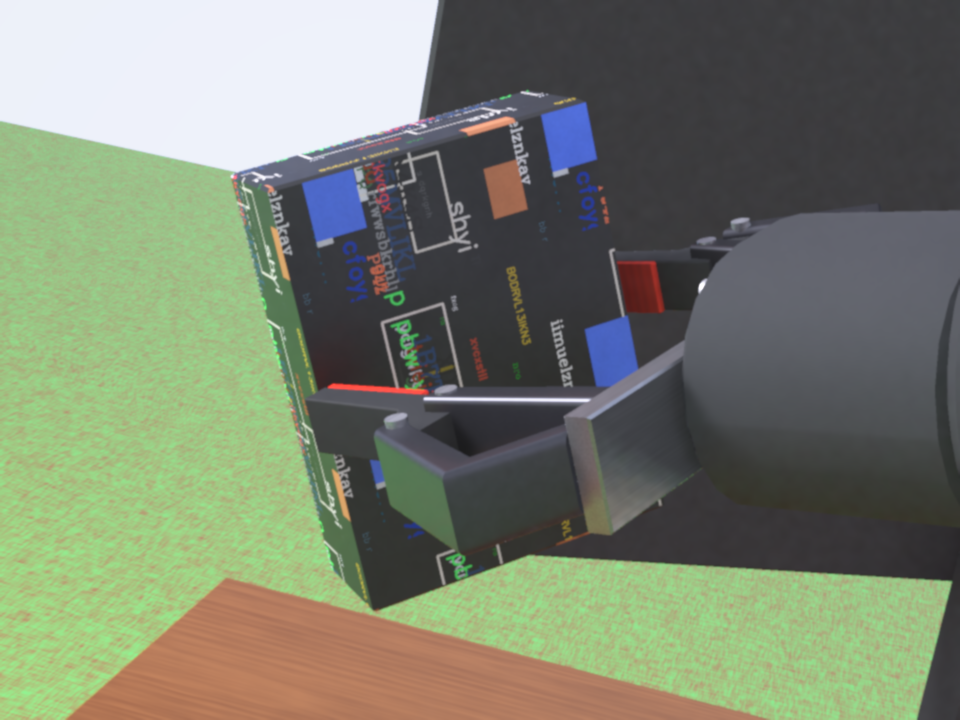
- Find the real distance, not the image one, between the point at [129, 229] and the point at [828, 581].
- 2232 millimetres.
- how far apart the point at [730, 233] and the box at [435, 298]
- 79 millimetres.
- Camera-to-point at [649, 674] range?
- 2455 millimetres.
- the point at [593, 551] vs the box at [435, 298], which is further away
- The point at [593, 551].
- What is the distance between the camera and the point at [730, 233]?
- 440 millimetres.
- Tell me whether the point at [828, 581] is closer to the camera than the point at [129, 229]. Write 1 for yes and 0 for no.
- 1
